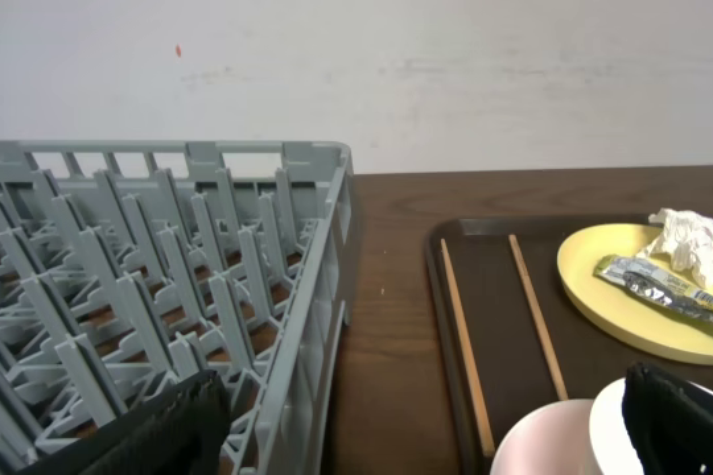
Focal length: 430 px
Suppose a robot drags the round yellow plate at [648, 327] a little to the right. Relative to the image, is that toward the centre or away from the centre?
away from the centre
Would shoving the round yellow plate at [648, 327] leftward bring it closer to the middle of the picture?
yes
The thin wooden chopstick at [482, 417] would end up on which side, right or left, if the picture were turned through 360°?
right
